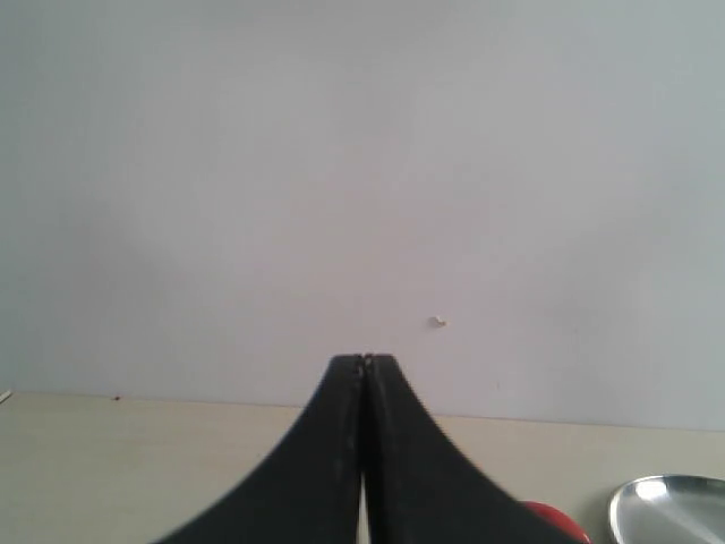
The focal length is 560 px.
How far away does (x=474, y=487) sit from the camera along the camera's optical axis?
0.068 m

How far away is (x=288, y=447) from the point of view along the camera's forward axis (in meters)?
0.078

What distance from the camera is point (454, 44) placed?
0.617 m

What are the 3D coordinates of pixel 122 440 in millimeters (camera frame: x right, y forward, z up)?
(-266, 631, -217)

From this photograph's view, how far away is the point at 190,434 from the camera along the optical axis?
25.70 inches

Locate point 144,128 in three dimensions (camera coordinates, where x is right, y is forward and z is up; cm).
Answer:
(-24.6, 64.0, 13.5)

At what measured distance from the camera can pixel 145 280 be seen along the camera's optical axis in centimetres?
68.9

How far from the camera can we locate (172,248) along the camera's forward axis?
2.228ft

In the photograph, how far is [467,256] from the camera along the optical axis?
68.4cm

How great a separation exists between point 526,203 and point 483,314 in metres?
0.149

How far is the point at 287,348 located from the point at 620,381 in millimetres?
433

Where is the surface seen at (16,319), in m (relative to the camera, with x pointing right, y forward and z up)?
(-0.428, 0.701, -0.090)

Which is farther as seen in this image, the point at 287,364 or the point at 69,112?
the point at 287,364

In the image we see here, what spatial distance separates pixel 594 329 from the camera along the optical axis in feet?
2.329

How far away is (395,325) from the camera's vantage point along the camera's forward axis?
0.709m

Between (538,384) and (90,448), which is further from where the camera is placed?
(538,384)

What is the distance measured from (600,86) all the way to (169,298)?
1.858 feet

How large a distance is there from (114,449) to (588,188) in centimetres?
61.0

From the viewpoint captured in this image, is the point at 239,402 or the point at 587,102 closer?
the point at 587,102

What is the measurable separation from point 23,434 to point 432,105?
1.924ft

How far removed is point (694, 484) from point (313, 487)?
667 millimetres
